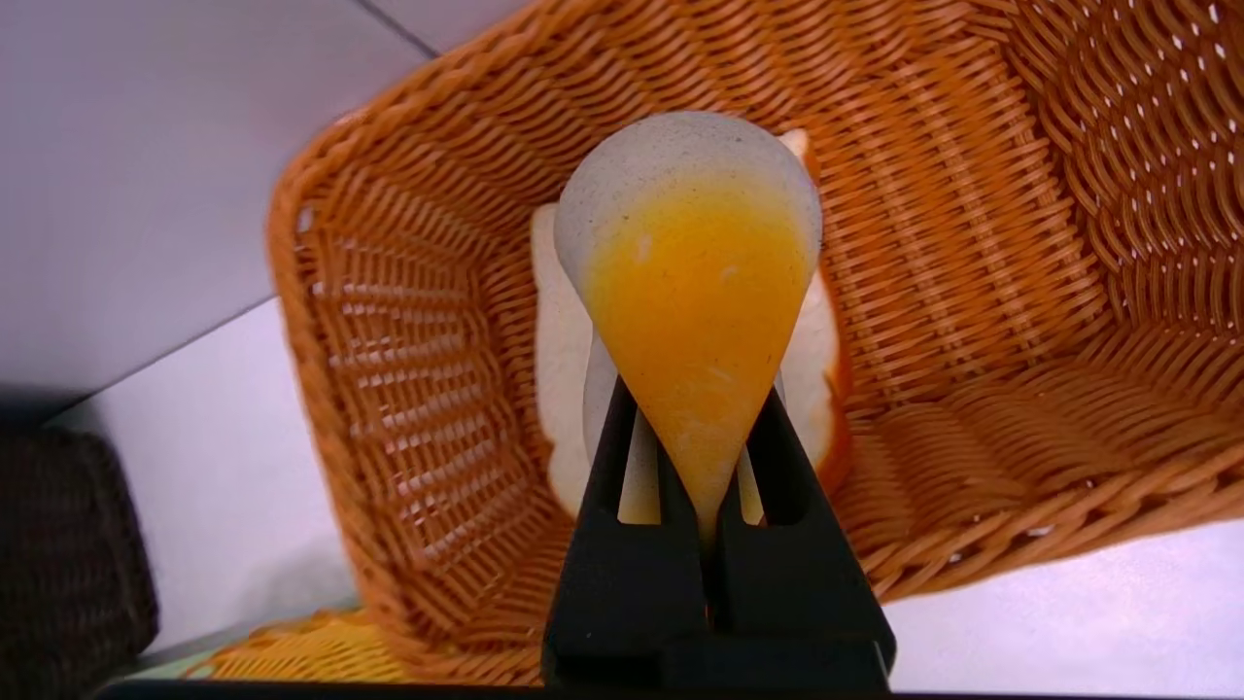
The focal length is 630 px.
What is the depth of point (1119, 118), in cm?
18.6
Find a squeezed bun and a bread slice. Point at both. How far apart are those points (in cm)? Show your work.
Squeezed bun: pixel (695, 283), depth: about 8.4 cm
Bread slice: pixel (559, 389), depth: about 21.5 cm
Offset across the image: about 3.9 cm
Depth offset = 21.5 - 8.4 = 13.1 cm
Distance = sqrt(offset across the image^2 + depth offset^2) = sqrt(3.9^2 + 13.1^2) = 13.7 cm
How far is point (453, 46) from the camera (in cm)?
20.3
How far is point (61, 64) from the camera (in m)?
0.162
